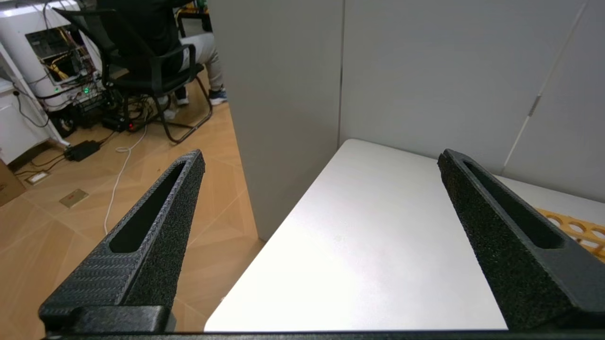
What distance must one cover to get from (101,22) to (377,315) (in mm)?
2464

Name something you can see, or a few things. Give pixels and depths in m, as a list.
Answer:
- chair (141, 71): 2.175 m

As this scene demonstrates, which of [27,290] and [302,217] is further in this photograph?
[27,290]

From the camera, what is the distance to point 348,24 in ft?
2.23

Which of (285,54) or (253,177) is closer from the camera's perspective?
(285,54)

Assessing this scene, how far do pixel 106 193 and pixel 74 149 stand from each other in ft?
2.10

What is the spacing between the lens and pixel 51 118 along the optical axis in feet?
7.79

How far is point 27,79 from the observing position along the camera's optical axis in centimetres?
216.1

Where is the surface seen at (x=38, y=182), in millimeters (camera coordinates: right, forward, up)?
(-1791, 2067, -98)

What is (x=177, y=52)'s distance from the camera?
2149 mm

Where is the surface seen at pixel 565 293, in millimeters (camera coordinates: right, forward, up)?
(57, 65, -27)

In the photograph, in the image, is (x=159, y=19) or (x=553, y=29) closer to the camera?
(x=553, y=29)

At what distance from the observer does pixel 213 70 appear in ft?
9.15

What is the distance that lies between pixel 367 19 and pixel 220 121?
2.05m

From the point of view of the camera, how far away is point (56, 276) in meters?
1.47

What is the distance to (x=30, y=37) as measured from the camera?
2138mm

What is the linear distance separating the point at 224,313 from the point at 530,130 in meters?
0.69

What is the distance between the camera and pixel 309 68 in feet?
2.61
